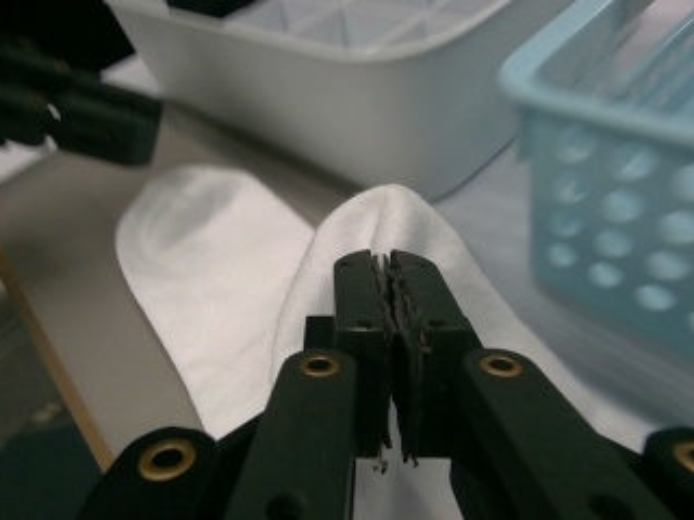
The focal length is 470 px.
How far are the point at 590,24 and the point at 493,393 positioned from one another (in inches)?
5.21

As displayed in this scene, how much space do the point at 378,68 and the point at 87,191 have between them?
0.727ft

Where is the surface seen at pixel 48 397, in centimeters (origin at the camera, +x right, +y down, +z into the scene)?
(-12.5, 5.8, 19.4)

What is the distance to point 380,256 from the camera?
4.67 inches

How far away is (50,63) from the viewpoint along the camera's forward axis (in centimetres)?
21.6

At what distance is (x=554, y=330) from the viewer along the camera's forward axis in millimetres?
167

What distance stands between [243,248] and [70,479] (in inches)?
4.44

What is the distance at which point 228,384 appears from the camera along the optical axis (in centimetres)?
17.3

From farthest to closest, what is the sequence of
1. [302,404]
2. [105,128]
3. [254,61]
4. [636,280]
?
[254,61] > [105,128] > [636,280] > [302,404]

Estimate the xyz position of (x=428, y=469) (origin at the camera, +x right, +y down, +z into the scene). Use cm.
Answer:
(2.2, 5.7, 12.8)

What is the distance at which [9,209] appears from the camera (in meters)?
0.305

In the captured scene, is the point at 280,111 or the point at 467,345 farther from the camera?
the point at 280,111

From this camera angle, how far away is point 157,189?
253 mm

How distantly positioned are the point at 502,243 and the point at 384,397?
0.134 m

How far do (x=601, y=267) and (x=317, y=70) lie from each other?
0.421 feet

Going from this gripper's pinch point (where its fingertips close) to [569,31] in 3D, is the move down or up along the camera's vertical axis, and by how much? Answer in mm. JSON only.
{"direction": "up", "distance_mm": 77}

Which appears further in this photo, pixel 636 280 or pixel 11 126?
pixel 11 126

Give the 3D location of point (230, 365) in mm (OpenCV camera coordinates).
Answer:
(-44, 40, 178)

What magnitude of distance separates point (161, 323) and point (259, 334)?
0.152 ft

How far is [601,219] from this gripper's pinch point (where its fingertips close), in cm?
7.3

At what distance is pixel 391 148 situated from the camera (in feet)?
0.649

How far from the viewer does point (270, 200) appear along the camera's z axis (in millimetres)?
237

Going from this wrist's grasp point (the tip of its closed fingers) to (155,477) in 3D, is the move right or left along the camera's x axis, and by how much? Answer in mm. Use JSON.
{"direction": "left", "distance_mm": 29}

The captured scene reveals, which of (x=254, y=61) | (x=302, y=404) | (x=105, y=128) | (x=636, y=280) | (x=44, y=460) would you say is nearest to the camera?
(x=302, y=404)

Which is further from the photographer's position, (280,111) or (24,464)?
(280,111)

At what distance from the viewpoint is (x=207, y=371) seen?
0.178 m

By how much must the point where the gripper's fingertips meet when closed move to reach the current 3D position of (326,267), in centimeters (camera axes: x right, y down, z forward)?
(-1.3, -0.6, 2.6)
